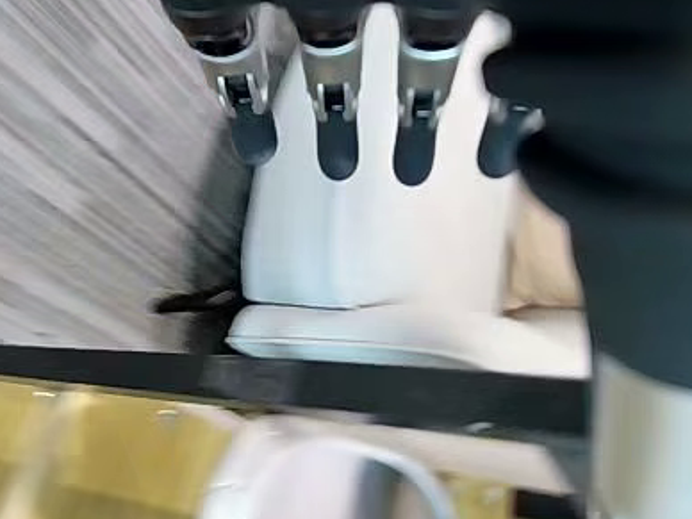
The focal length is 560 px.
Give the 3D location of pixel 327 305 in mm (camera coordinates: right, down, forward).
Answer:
(-20, 53, 633)

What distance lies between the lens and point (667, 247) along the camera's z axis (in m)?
0.06

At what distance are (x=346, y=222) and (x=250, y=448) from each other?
0.39 metres

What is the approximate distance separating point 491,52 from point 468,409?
17.8cm

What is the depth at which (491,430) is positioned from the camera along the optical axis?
8.31 inches

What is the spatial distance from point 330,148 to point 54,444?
30.9 centimetres

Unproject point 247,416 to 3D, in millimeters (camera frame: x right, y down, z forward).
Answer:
(-49, 79, 285)

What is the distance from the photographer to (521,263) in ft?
2.80

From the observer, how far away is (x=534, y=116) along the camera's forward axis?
0.393 ft

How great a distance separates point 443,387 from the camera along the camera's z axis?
23.0cm

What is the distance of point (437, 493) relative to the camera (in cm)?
33.0

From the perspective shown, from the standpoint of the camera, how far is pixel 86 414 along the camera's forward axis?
1.269ft

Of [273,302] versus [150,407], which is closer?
[150,407]

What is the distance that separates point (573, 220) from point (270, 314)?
0.65 meters

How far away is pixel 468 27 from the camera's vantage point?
11.2 cm

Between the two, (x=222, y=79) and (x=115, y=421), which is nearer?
(x=222, y=79)

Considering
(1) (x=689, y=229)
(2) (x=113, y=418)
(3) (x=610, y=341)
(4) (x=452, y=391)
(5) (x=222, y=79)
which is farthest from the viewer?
(2) (x=113, y=418)

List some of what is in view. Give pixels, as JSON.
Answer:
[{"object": "white armchair", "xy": [368, 245]}]
